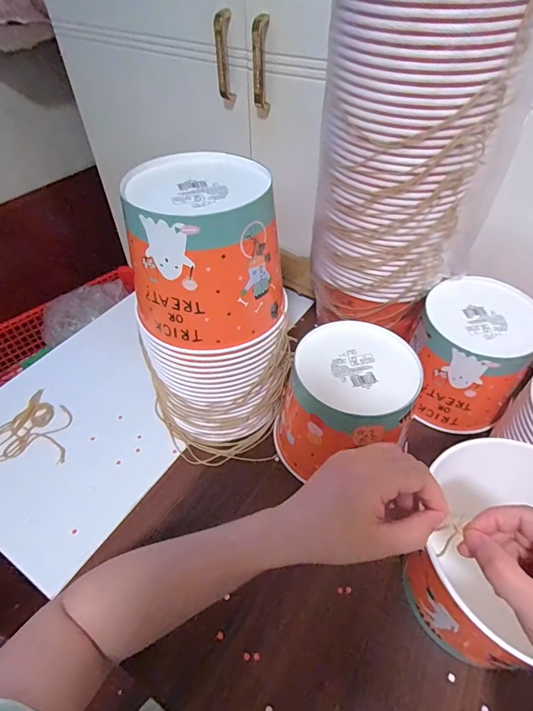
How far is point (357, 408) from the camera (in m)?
0.390
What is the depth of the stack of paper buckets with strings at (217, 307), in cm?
42.7
